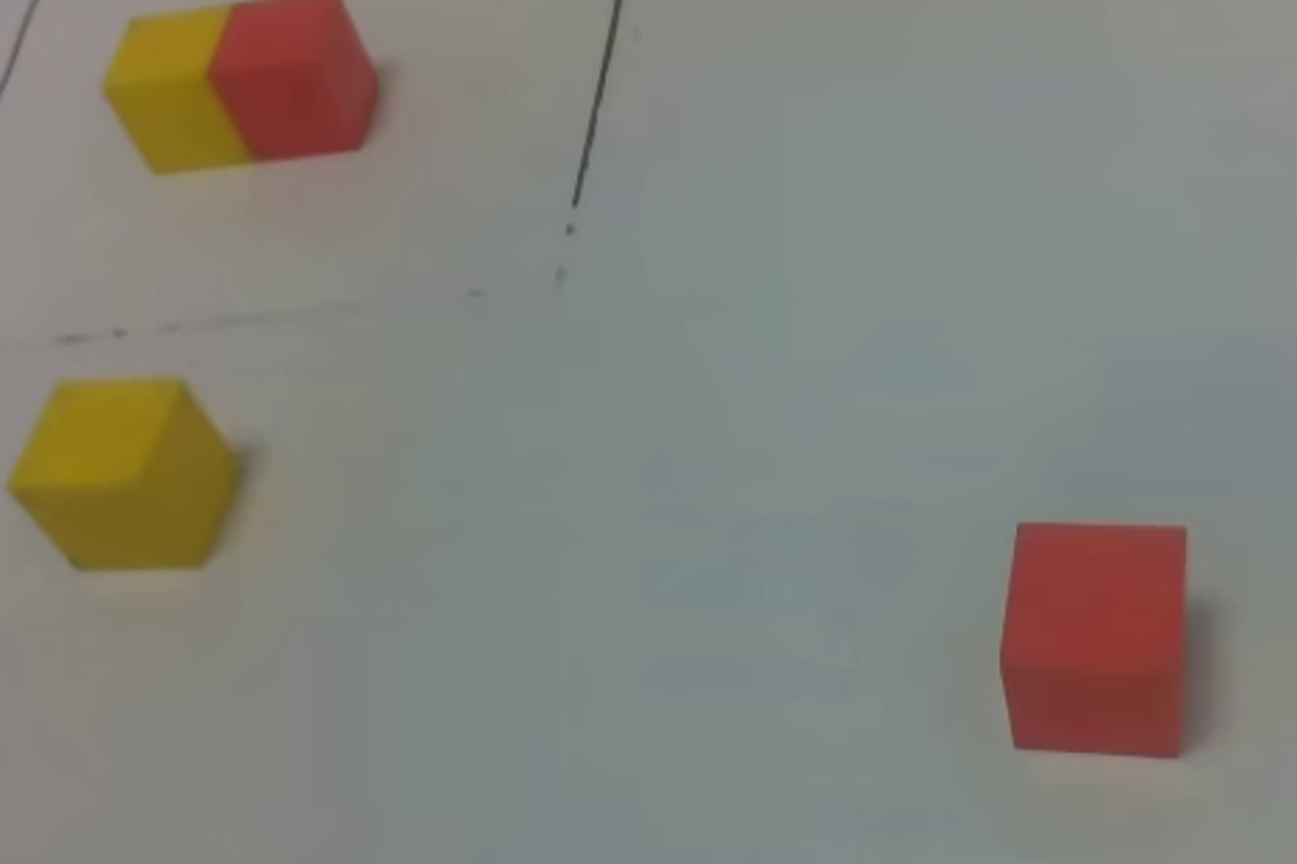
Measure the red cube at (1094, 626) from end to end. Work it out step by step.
True span ≈ 5.4 cm
Opposite edges: (1094, 523), (1094, 754)
Span in the image = 754 − 523 = 231 px
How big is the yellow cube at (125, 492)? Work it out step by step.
True span ≈ 5.4 cm
Opposite edges: (122, 379), (127, 568)
Span in the image = √((127 − 122)² + (568 − 379)²) = 189 px
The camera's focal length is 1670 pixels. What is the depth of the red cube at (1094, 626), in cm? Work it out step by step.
Distance = focal length × true span ÷ span in the image = 1670 × 5.4 ÷ 231 = 39.0 cm
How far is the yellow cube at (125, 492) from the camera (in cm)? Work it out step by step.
Distance = focal length × true span ÷ span in the image = 1670 × 5.4 ÷ 189 = 47.7 cm
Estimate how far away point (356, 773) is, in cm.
43.4
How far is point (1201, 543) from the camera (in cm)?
42.5
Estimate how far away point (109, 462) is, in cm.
47.0
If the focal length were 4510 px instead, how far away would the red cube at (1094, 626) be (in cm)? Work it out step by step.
Distance = focal length × true span ÷ span in the image = 4510 × 5.4 ÷ 231 = 105.4 cm
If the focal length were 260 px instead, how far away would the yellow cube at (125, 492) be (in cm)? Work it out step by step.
Distance = focal length × true span ÷ span in the image = 260 × 5.4 ÷ 189 = 7.4 cm
